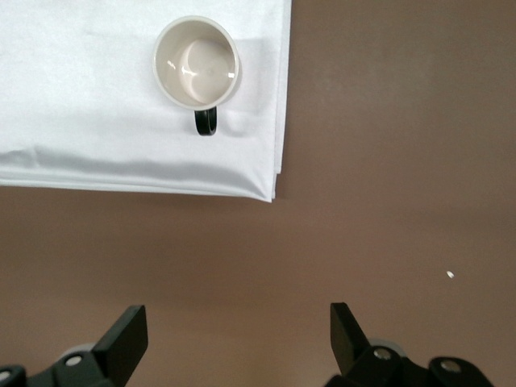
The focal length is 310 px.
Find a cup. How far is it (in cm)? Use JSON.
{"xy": [196, 64], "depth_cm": 41.3}
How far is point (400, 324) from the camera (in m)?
0.506
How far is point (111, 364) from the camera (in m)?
0.114
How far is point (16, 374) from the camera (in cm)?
9.6
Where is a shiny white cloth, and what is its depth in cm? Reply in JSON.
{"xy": [89, 122], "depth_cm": 43.5}
